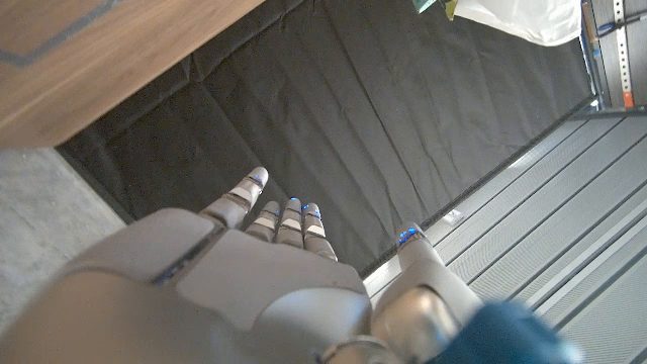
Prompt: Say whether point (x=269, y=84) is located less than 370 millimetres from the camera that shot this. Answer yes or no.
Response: no

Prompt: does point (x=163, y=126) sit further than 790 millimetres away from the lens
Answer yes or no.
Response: no

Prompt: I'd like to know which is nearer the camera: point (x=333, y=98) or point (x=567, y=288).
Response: point (x=333, y=98)

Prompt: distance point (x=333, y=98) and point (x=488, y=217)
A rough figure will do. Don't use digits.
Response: one thousand five hundred thirty-two millimetres

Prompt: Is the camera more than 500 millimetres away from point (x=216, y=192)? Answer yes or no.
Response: yes

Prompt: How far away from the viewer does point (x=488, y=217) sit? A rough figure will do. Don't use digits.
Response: one thousand six hundred thirteen millimetres

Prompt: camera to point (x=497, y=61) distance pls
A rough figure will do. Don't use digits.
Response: seven hundred fifty-three millimetres

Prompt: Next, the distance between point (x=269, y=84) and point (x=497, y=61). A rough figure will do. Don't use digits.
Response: seven hundred fifty millimetres

